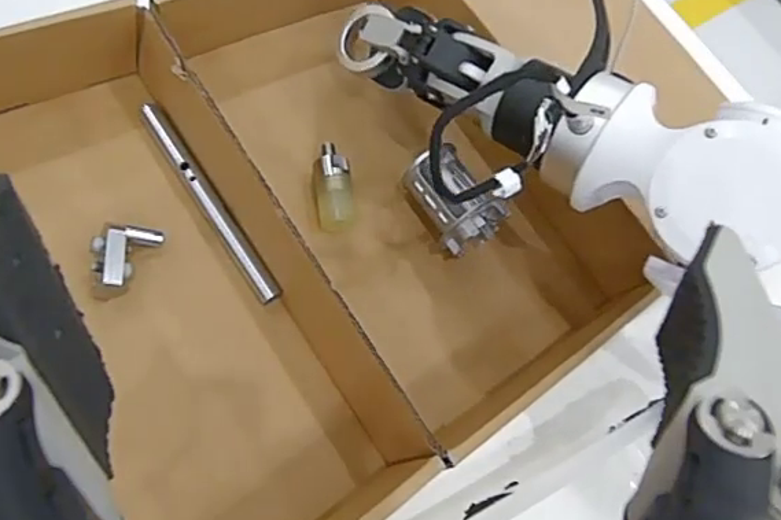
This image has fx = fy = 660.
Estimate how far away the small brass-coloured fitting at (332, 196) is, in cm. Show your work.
Real span ≈ 5.7 cm
Endpoints: (330, 142), (334, 226)
Apparent span = √((334 − 330)² + (226 − 142)²) = 84 px
Depth = focal length × real span / apparent span = 660 × 5.7 / 84 = 44.8 cm
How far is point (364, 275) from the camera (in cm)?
42.8
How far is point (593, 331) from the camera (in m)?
0.40
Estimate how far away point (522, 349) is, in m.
0.44
